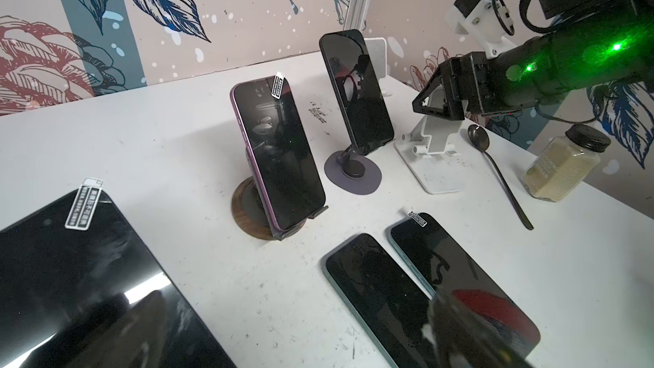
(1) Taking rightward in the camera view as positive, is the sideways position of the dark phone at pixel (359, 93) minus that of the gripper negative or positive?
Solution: Positive.
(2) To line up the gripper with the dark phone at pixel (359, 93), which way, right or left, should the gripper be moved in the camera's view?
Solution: Right.
